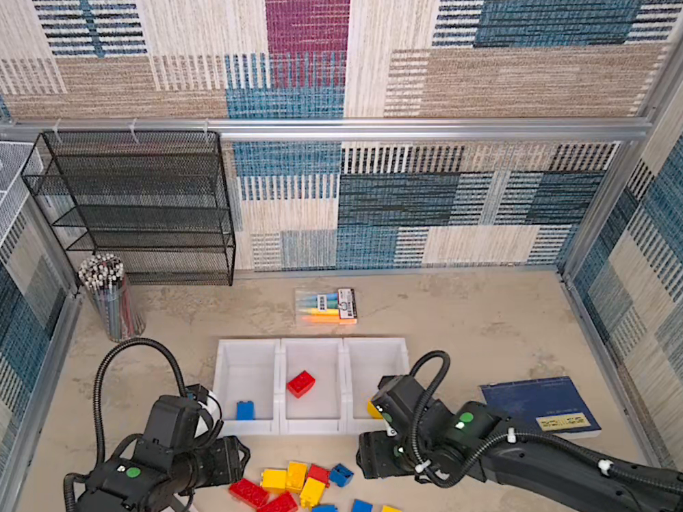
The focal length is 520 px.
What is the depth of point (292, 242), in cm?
120.1
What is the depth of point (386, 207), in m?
1.131
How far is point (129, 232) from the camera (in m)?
1.165
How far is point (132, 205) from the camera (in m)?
1.114
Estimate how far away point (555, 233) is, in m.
1.200
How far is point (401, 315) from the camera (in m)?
1.154
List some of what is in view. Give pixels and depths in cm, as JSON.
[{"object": "pencil cup with pencils", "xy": [105, 278], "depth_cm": 97.7}, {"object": "blue lego beside yellow", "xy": [361, 510], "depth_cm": 87.2}, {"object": "black wire shelf rack", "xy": [155, 203], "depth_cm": 111.2}]
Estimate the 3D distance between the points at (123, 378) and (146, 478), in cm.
51.0
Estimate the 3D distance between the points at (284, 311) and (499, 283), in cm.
51.3
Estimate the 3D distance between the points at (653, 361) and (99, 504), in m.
0.993
